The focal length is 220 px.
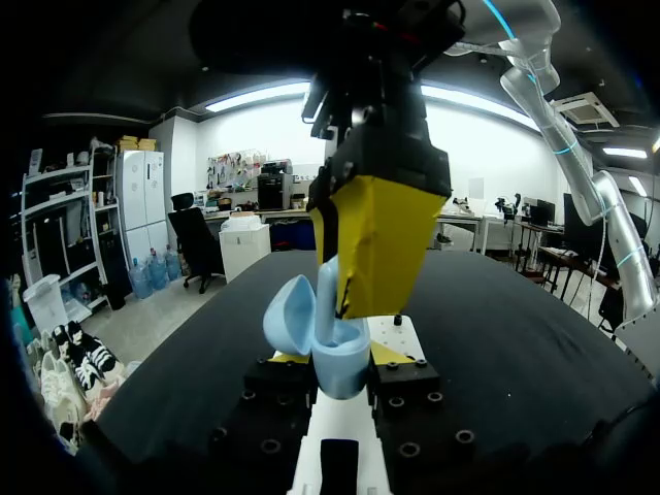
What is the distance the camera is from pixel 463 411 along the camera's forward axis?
0.135m

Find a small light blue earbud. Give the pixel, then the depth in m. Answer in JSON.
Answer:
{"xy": [327, 281], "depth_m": 0.066}

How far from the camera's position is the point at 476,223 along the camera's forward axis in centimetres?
209.2

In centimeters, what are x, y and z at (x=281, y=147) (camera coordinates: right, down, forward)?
(-94.3, -164.5, 280.8)

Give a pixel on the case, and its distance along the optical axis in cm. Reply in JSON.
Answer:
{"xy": [344, 369], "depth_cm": 7.5}

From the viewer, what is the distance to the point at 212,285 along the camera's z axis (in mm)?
2227

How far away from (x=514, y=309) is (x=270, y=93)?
3.318 metres

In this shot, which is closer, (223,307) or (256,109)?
(223,307)

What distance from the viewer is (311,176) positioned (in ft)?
9.516

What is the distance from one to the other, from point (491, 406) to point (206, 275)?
8.843ft

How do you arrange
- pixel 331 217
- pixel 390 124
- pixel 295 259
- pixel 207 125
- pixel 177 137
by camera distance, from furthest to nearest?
pixel 207 125, pixel 177 137, pixel 295 259, pixel 331 217, pixel 390 124

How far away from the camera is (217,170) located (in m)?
2.904

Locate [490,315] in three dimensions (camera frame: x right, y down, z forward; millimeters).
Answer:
(229, 87, 280)

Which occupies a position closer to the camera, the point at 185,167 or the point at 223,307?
the point at 223,307

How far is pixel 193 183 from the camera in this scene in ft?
9.521

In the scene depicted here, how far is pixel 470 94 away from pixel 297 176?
108.96 inches

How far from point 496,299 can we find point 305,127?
3242 mm

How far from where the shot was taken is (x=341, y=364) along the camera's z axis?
0.242 feet

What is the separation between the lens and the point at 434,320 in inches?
11.20
